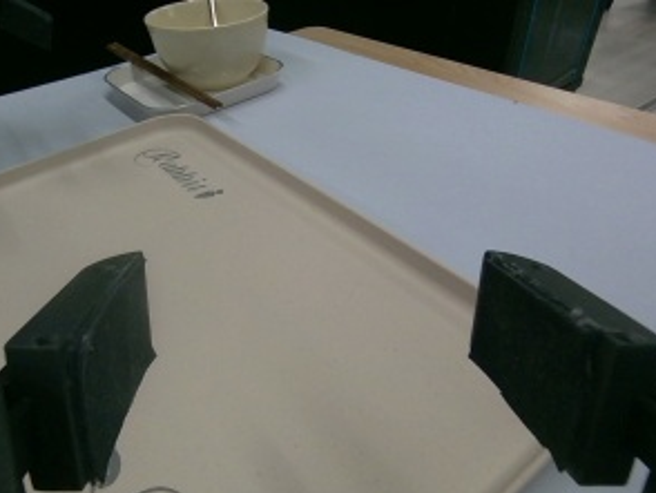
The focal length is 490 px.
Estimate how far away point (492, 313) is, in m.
0.097
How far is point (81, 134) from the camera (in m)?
0.444
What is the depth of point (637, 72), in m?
2.280
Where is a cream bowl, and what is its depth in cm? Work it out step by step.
Location: (210, 54)
Edges: (155, 45), (264, 45)
Size in pixels = 264 − 155 = 109 px
Real size ≈ 10.2 cm
Depth = focal length × real size ÷ size in pixels = 490 × 10.2 ÷ 109 = 45.9 cm
